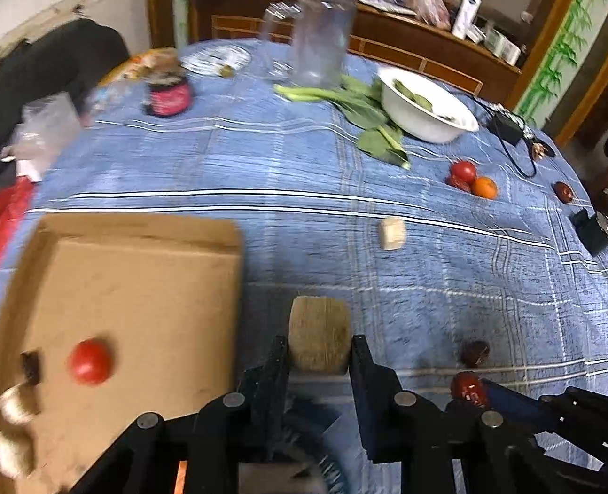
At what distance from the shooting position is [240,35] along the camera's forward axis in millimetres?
830

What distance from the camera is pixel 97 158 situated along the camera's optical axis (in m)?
0.255

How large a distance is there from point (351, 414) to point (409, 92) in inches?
15.22

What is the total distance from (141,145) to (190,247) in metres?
0.167

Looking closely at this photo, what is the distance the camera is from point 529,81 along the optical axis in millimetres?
597

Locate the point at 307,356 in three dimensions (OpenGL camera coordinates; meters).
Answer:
(0.001, -0.041, -0.104)

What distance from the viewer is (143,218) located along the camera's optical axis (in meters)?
0.192

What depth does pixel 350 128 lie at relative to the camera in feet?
1.114

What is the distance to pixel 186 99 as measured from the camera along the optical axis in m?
0.321

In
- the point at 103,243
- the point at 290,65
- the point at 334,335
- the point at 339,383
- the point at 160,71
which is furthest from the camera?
the point at 290,65

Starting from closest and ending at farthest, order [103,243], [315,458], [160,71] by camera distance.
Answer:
[315,458] → [103,243] → [160,71]

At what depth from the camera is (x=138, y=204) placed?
224 mm

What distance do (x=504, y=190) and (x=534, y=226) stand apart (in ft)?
0.212

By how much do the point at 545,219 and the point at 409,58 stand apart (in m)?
0.679

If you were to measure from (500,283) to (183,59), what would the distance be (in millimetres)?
592

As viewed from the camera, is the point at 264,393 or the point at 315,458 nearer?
the point at 264,393

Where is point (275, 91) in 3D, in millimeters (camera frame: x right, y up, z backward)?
(-42, 221, -368)

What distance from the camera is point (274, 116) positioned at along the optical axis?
334 mm

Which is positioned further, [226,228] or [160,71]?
[160,71]

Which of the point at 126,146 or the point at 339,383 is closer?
the point at 339,383

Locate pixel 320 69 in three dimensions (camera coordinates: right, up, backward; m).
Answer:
(0.019, 0.245, -0.344)

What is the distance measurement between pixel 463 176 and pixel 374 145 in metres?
0.112

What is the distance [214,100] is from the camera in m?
0.350
